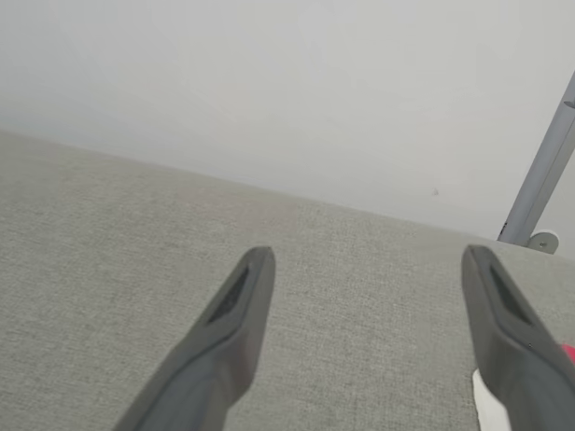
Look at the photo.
Guess how far the surface at (555,62) is from the lens. Tell me briefly.
Around 459 mm.

what's the real distance the surface at (130,2) to the surface at (362,84)
Tell me briefly.
Just about 272 mm.

Depth of the surface at (130,2) from the viewer? Tell me briefly.
Estimated at 516 mm.

